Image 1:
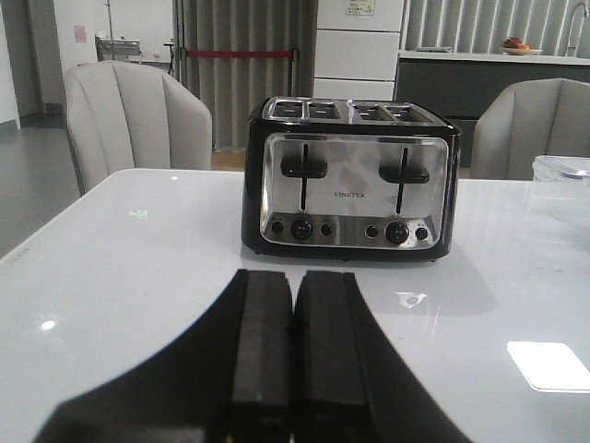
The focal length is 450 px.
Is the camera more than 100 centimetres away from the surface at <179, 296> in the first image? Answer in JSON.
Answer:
{"estimate": false}
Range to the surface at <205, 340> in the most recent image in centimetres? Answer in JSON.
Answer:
{"estimate_cm": 8.4}
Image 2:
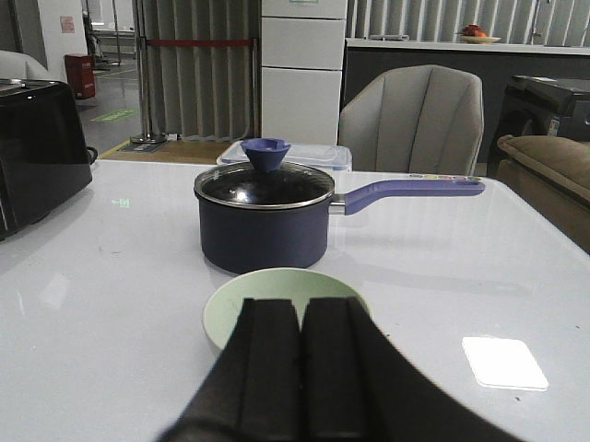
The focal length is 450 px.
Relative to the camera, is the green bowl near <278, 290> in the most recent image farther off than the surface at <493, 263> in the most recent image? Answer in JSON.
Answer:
{"estimate": false}
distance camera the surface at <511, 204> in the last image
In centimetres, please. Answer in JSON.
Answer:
{"estimate_cm": 79.4}
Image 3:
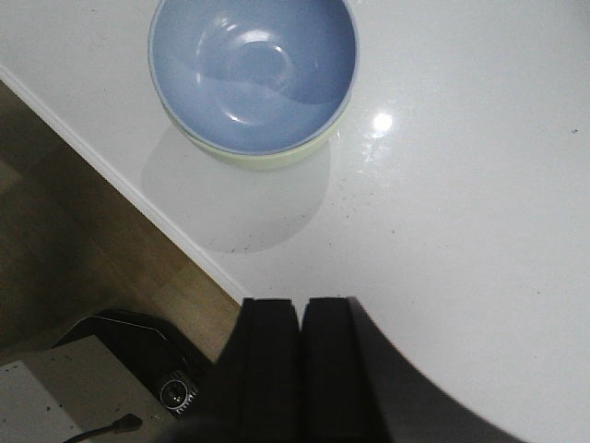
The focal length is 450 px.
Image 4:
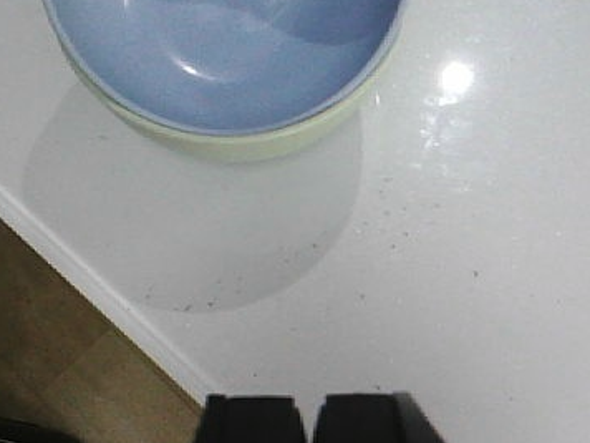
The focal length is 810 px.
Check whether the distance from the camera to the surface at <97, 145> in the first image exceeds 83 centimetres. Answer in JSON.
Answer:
{"estimate": true}
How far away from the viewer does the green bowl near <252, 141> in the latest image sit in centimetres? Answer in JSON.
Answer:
{"estimate_cm": 28.9}
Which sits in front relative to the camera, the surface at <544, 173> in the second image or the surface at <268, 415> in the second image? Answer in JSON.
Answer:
{"estimate": "surface at <268, 415> in the second image"}
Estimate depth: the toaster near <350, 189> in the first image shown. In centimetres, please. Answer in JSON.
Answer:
{"estimate_cm": 53.8}
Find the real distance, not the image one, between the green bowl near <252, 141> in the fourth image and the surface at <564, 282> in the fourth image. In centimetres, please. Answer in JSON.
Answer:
{"estimate_cm": 14.1}
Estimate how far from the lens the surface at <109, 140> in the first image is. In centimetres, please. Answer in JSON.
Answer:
{"estimate_cm": 146.7}
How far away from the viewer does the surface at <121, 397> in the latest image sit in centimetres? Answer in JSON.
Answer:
{"estimate_cm": 109.1}
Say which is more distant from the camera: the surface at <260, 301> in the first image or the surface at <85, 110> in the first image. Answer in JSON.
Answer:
{"estimate": "surface at <85, 110> in the first image"}
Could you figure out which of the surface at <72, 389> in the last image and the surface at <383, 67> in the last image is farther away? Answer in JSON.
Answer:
{"estimate": "surface at <72, 389> in the last image"}
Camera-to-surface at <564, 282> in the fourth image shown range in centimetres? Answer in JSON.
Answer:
{"estimate_cm": 33.1}
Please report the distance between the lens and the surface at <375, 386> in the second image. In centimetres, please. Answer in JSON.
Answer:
{"estimate_cm": 8.1}
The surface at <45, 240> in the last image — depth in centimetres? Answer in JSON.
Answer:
{"estimate_cm": 33.9}
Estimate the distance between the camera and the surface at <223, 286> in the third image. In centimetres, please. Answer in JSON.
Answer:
{"estimate_cm": 32.0}
